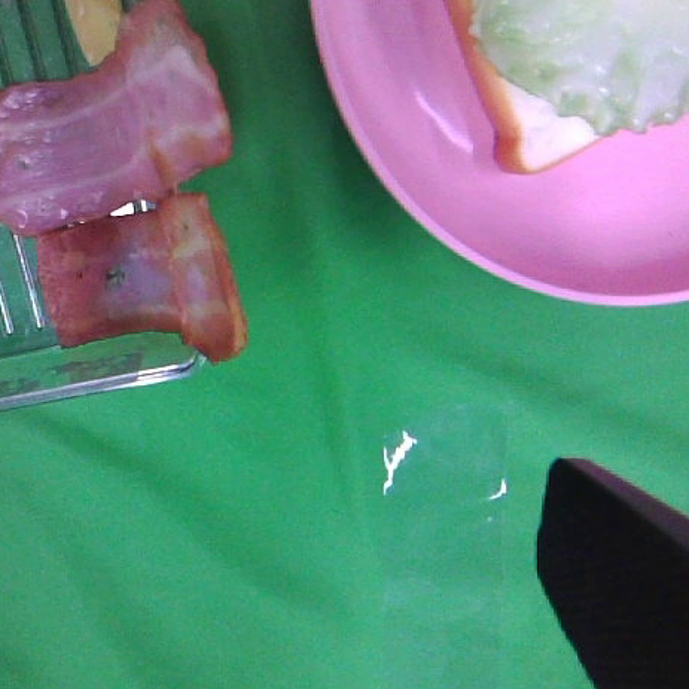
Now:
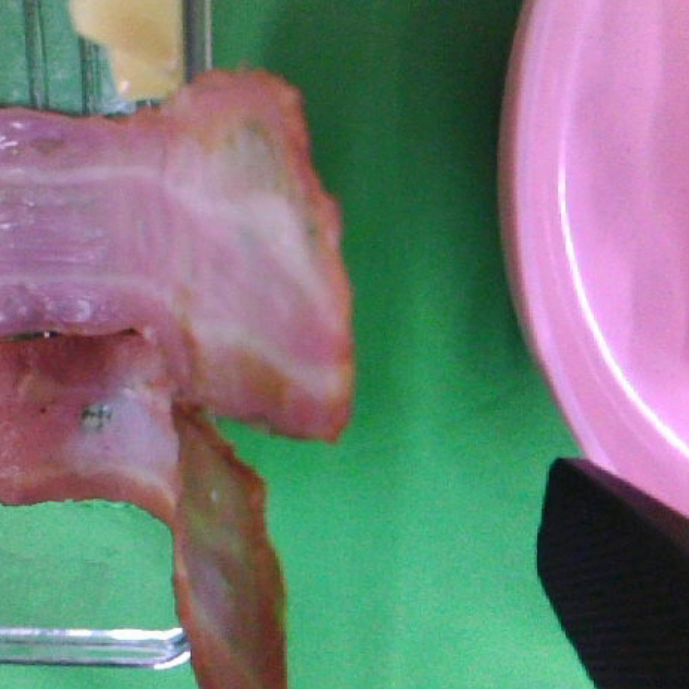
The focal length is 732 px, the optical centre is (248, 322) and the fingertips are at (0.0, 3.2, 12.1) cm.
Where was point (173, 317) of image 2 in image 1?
[146, 159]
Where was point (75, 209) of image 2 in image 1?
[76, 138]
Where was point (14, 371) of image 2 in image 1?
[57, 251]
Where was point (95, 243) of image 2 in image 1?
[93, 155]
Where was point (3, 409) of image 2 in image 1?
[55, 280]
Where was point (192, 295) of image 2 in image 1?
[152, 129]
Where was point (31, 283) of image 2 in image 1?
[58, 192]
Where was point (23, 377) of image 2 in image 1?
[63, 254]
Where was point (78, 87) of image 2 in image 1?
[64, 64]
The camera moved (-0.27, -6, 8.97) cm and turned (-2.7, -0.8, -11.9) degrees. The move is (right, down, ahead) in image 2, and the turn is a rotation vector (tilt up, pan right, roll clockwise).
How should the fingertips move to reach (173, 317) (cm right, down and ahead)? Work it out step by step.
Match in image 1: (146, 159)
Lens distortion: small
Without the rotation = (146, 159) rotated by (2.7, 0.8, 11.9) degrees = (195, 106)
Parallax in y = 106 − 317 = -211 px
Pixels from centre = 106 − 322 = -216 px
Depth = (focal length × move down − pixels from centre × move ahead) / parallax = (732 × (-6) − (-216) × 8.97) / (-211) = (-4392 − (-1937.52)) / (-211) = -2454.48 / (-211) = 11.6 cm
Right of the camera = (x − centre x) × depth / focal length = (173 − 248) × 11.6 / 732 = -1.2 cm
Down from the camera = (y − centre y) × depth / focal length = (317 − 322) × 11.6 / 732 = -0.1 cm
Offset = (right, down, depth) − fingertips = (-1.2, -0.1, 11.6) − (0.0, 3.2, 12.1) = (-1.2, -3.3, -0.5) cm
Would closing now pinch that exact spot? no
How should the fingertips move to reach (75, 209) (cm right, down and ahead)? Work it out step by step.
Match in image 1: (76, 138)
Lens distortion: small
Without the rotation = (76, 138) rotated by (2.7, 0.8, 11.9) degrees = (130, 71)
Parallax in y = 71 − 209 = -138 px
Pixels from centre = 71 − 322 = -251 px
Depth = (focal length × move down − pixels from centre × move ahead) / parallax = (732 × (-6) − (-251) × 8.97) / (-138) = (-4392 − (-2251.47)) / (-138) = -2140.53 / (-138) = 15.5 cm
Right of the camera = (x − centre x) × depth / focal length = (75 − 248) × 15.5 / 732 = -3.7 cm
Down from the camera = (y − centre y) × depth / focal length = (209 − 322) × 15.5 / 732 = -2.4 cm
Offset = (right, down, depth) − fingertips = (-3.7, -2.4, 15.5) − (0.0, 3.2, 12.1) = (-3.7, -5.6, 3.4) cm
Would closing now pinch that exact spot? no
